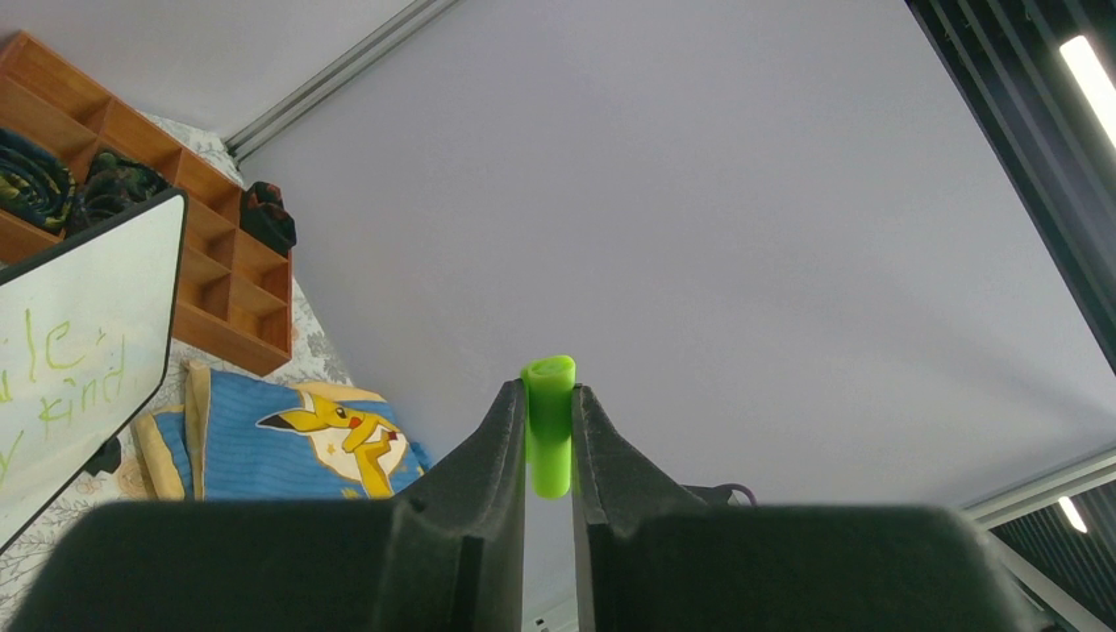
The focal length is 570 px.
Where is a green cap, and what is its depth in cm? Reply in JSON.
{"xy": [550, 423], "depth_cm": 13.1}
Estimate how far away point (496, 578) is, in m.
0.068
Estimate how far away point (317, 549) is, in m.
0.032
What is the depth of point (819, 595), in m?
0.030
